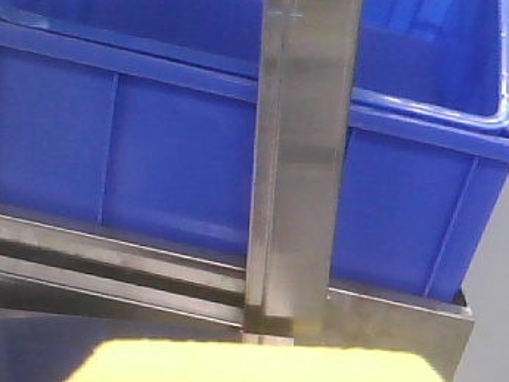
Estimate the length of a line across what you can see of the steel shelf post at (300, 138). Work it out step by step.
True size ~ 6.2 cm
Opposite edges: (255, 135), (345, 141)
Apparent size = sqrt((345 - 255)**2 + (141 - 135)**2) = 90 px
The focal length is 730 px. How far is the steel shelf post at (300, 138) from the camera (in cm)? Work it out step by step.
Distance = focal length * true size / apparent size = 730 * 6.2 / 90 = 50.3 cm
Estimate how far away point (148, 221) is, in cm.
61.3
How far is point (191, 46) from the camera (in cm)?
83.9
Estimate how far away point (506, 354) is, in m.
1.857
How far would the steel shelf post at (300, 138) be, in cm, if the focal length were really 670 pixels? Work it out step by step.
Distance = focal length * true size / apparent size = 670 * 6.2 / 90 = 46.2 cm
